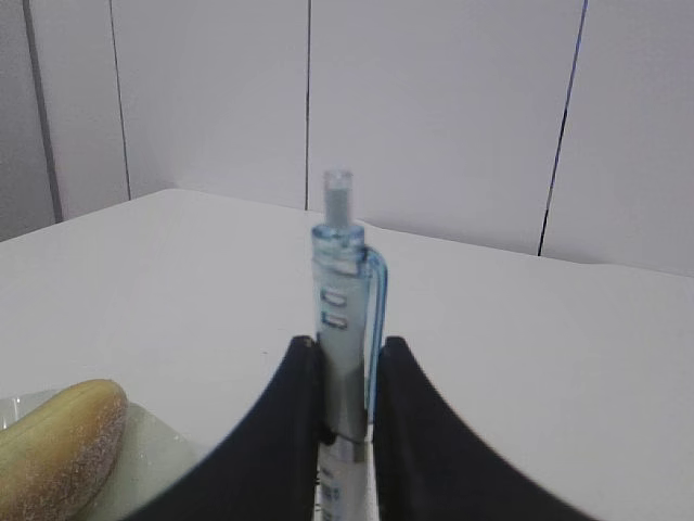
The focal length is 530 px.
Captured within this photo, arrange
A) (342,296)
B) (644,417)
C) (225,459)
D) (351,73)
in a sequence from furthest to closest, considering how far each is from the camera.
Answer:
1. (351,73)
2. (644,417)
3. (342,296)
4. (225,459)

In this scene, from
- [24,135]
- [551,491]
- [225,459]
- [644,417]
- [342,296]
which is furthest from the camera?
[24,135]

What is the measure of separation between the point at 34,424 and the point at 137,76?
0.876 meters

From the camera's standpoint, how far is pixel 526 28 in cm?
74.5

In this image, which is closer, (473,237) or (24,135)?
(473,237)

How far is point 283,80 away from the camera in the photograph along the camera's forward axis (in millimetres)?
918

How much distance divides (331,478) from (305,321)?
1.564 ft

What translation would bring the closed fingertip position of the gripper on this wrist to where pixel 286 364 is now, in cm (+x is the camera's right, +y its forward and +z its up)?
(-1.1, -1.9, 0.2)

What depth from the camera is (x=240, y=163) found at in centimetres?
101.8

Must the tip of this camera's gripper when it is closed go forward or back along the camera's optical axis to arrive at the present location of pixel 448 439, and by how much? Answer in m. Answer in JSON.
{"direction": "back", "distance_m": 0.044}

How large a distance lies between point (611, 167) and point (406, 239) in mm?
314

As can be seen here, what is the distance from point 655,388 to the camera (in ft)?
1.623

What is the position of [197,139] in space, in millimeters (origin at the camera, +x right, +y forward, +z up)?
(-293, 1040, 195)

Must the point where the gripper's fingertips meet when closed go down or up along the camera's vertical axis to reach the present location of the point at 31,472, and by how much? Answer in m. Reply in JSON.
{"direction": "down", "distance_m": 0.102}

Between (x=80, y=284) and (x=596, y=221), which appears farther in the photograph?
(x=596, y=221)

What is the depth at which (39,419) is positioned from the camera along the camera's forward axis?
314mm

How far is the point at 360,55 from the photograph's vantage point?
0.849m

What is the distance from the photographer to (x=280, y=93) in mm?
930

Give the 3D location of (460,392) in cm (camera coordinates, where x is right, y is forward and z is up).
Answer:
(10.0, 47.8, -13.6)

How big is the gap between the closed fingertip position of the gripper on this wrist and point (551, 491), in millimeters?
325

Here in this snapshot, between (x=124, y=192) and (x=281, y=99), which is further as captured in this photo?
(x=124, y=192)

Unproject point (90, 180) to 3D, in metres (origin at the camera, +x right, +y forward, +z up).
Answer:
(-0.582, 1.209, 0.133)

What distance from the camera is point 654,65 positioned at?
2.298 feet

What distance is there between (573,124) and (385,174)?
0.978 feet

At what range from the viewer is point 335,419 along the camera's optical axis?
115mm

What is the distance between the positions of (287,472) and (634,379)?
52.9 cm

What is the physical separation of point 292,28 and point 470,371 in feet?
2.084
